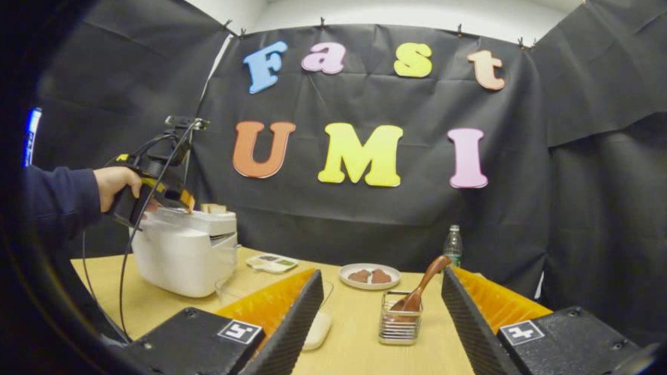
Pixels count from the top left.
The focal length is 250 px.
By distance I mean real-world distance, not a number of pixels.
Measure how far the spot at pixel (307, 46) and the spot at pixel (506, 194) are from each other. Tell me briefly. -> Around 136.6 cm, point to point.
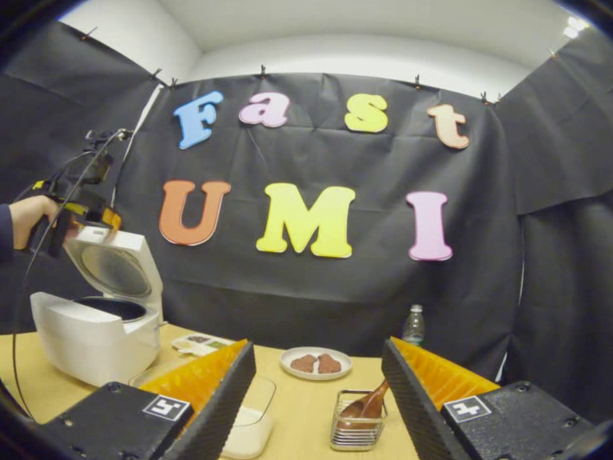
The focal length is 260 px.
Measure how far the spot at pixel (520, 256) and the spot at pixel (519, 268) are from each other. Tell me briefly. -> Around 6.1 cm, point to point.
